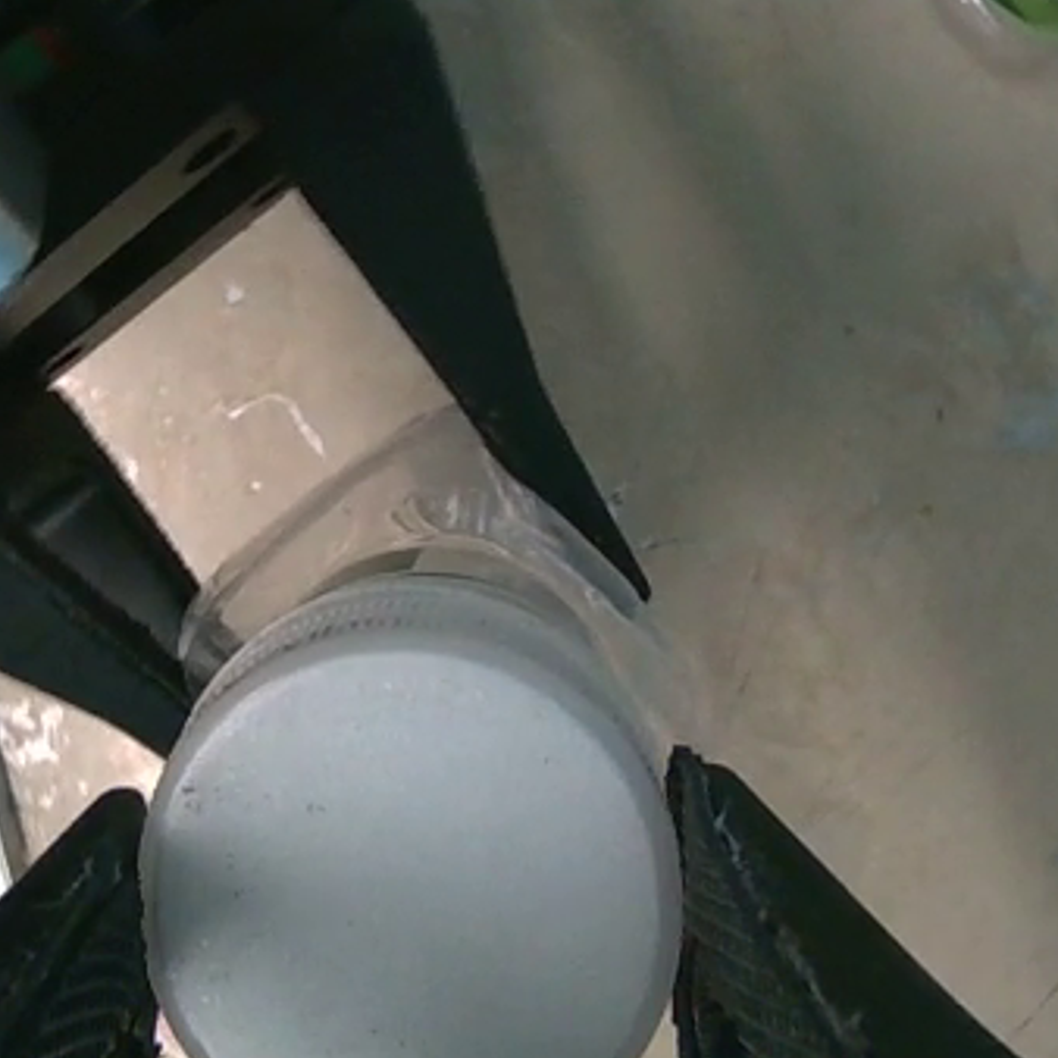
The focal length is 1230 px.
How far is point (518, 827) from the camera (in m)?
0.080
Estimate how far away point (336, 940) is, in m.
0.080
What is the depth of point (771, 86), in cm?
29.5
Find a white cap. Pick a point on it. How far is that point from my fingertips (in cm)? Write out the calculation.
Where the fingertips would meet: at (416, 839), depth ≈ 9.6 cm
White cap: at (405, 884), depth ≈ 8.0 cm
Forward = object depth - fingertip depth = 8.0 - 9.6 = -1.6 cm
Right of the fingertips ≈ -0.1 cm
Down from the fingertips ≈ -0.2 cm
Straight-line distance = √(forward² + right² + down²) = √((-1.6)² + (-0.1)² + (-0.2)²) = 1.6 cm
